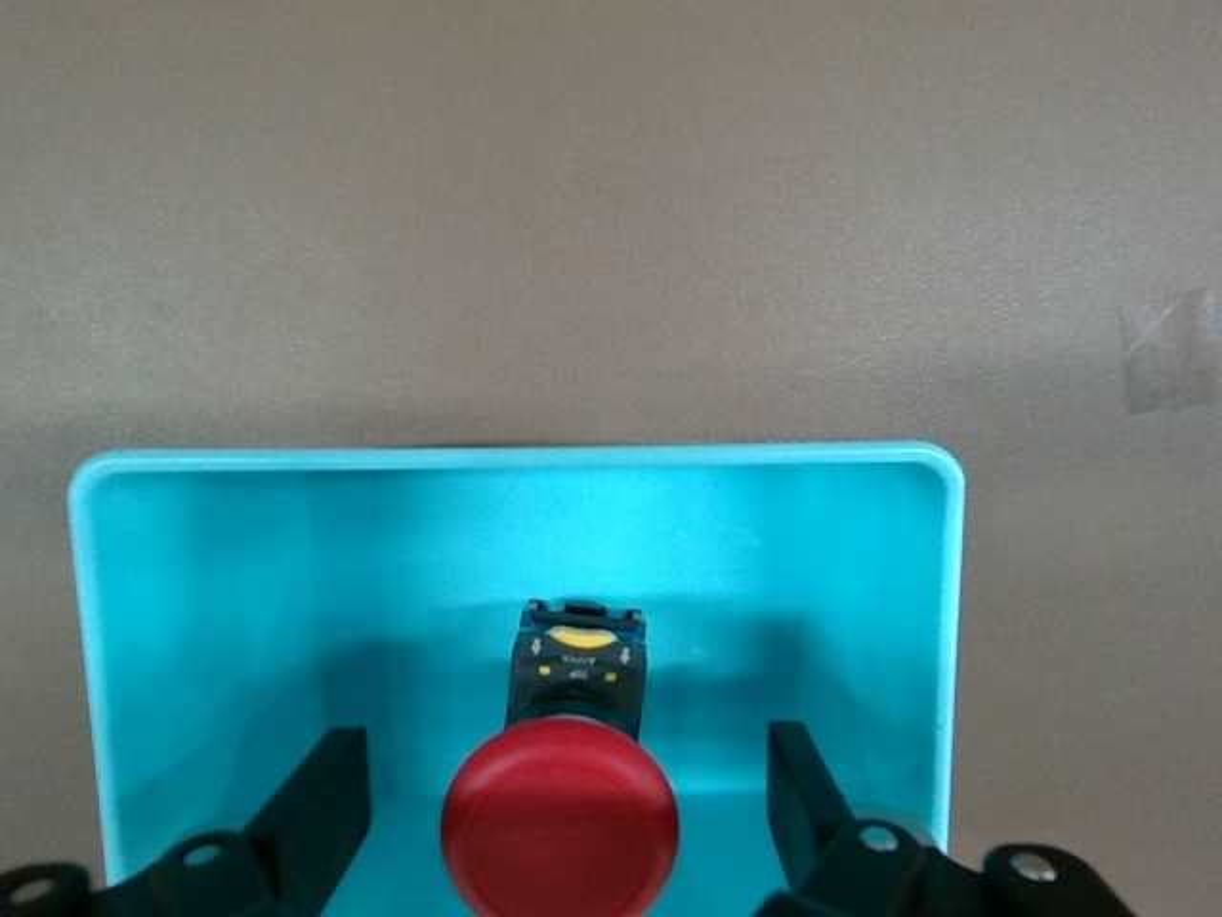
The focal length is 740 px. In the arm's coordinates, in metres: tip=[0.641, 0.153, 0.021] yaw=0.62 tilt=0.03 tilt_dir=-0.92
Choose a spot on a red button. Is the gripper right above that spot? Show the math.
Red button: pixel (562, 816)
Going straight down, the gripper lands at: (570, 746)
Error right in the image: about 0.003 m
Error up in the image: about 0.015 m (measured parallel to the ground, though from here the point appears below the landing spot)
Image right, in the arm's axes = (cos(yaw), sin(yaw)) = (cos(0.62), sin(0.62)) = (0.814, 0.581)
Image up, in the arm's axes = (-sin(yaw), cos(yaw)) = (-0.581, 0.814)
Move = error right * image right + error up * image up = 0.003 * (0.814, 0.581) + 0.015 * (-0.581, 0.814) = (-0.006, 0.014) m
Goal = tip + move = (0.641, 0.153) + (-0.006, 0.014) = (0.635, 0.167) m
Length of the move = sqrt((-0.006)^2 + 0.014^2) = 0.015 m
Lined up (within 0.02 m)? 0.015 < 0.02, so yes
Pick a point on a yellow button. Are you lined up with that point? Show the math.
Yellow button: pixel (579, 639)
Going straight down, the gripper lands at: (570, 746)
Error right in the image: about 0.004 m
Error up in the image: about 0.029 m
Image right, in the arm's axes = (cos(yaw), sin(yaw)) = (cos(0.62), sin(0.62)) = (0.814, 0.581)
Image up, in the arm's axes = (-sin(yaw), cos(yaw)) = (-0.581, 0.814)
Move = error right * image right + error up * image up = 0.004 * (0.814, 0.581) + 0.029 * (-0.581, 0.814) = (-0.014, 0.026) m
Goal = tip + move = (0.641, 0.153) + (-0.014, 0.026) = (0.627, 0.179) m
Length of the move = sqrt((-0.014)^2 + 0.026^2) = 0.030 m
Lined up (within 0.02 m)? 0.030 >= 0.02, so no
